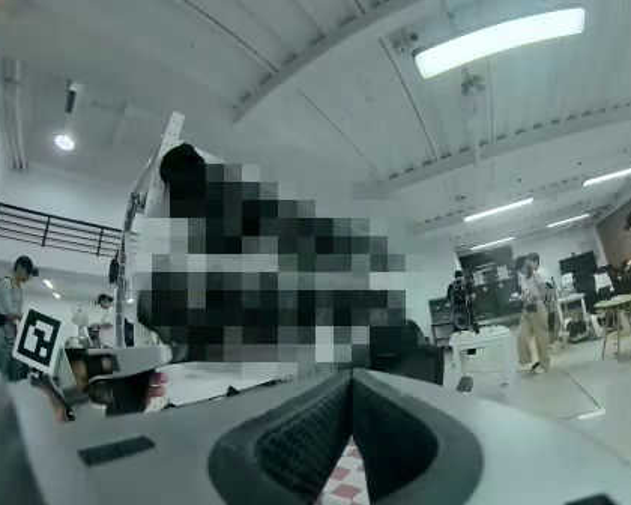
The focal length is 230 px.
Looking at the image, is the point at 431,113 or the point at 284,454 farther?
the point at 431,113

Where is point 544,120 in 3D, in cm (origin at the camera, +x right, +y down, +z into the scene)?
(252.9, -157.4, 158.6)

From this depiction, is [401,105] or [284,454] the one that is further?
[401,105]

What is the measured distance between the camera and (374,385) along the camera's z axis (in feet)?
0.285

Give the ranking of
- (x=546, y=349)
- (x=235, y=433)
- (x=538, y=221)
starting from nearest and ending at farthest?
(x=235, y=433) → (x=546, y=349) → (x=538, y=221)

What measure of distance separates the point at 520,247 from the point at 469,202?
2.036 metres

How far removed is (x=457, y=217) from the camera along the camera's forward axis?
399.7 cm

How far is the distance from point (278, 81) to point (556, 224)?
601.4 centimetres

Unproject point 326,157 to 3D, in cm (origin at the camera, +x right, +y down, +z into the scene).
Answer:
(10.6, -106.0, 242.0)

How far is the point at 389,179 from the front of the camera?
9.506 ft

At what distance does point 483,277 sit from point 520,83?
416.7 cm

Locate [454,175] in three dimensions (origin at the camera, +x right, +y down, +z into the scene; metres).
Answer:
(1.954, -1.142, 2.779)

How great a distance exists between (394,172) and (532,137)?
178.6 cm

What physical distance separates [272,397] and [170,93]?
2.229 meters

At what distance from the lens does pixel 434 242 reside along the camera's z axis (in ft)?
15.317

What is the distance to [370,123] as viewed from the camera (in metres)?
2.010

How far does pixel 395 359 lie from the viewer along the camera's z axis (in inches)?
39.39

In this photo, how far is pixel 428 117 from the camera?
6.167ft

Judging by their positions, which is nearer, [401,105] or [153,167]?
[153,167]

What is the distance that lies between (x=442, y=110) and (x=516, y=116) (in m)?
0.920

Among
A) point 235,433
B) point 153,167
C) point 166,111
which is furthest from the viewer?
point 166,111

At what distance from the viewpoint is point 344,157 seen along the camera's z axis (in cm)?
249.2

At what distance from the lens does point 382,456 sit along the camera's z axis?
0.072 meters
